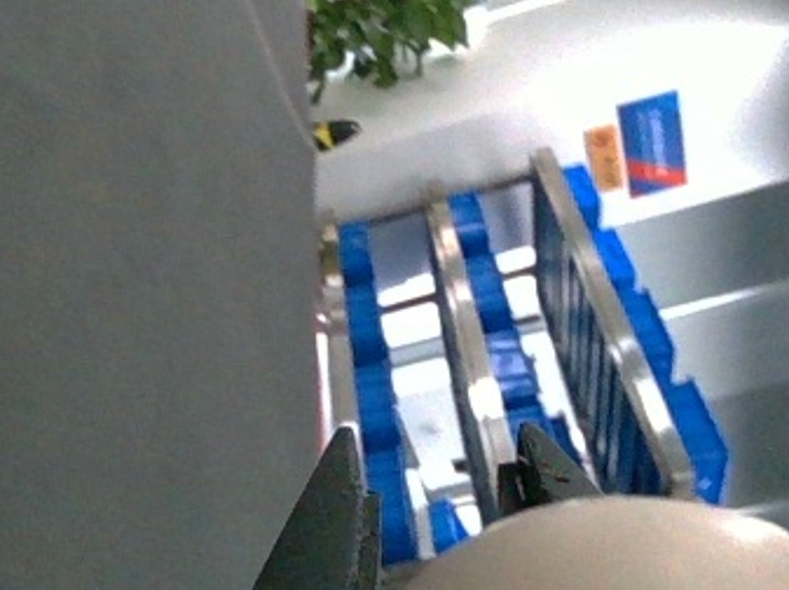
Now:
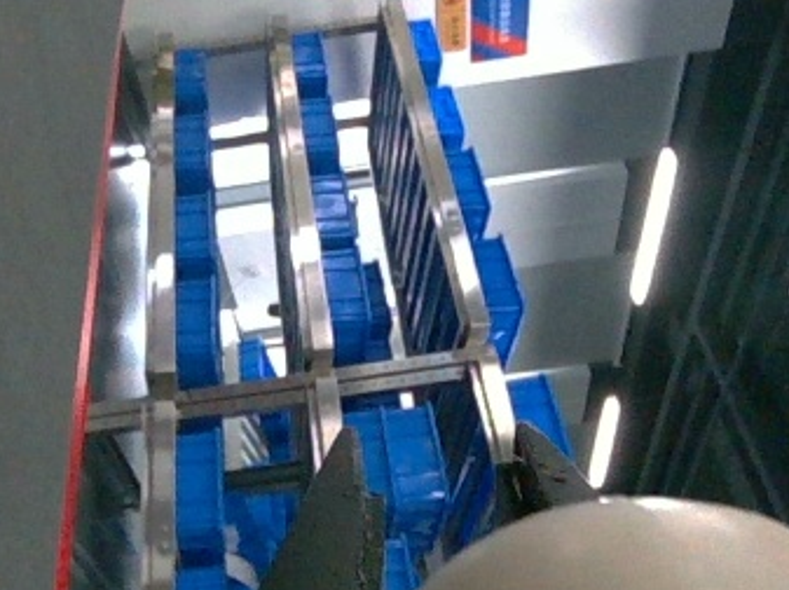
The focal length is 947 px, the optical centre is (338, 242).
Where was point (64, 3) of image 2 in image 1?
[265, 261]
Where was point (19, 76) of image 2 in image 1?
[240, 346]
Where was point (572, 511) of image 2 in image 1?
on the gripper
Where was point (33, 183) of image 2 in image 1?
[261, 443]
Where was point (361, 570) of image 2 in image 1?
on the gripper
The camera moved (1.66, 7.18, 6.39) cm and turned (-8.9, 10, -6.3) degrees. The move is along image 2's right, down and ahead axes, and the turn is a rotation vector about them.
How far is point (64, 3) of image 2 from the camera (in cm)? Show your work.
In image 1: (265, 261)
Lens distortion: small
Corrected for the turn = (265, 261) rotated by (8.9, -10, 6.3) degrees = (100, 94)
Disparity in y = 94 − 3 = 91 px
Pixels from centre = 94 − 242 = -148 px
Depth = (focal length × move down − pixels from centre × move ahead) ÷ disparity = (947 × 7.18 − (-148) × 6.39) ÷ 91 = (6799.46 − (-945.72)) ÷ 91 = 7745.18 ÷ 91 = 85.1 cm
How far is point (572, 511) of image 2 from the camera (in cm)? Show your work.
In image 1: it moves with the camera, so can't triangulate
Depth ≈ 8.5 cm
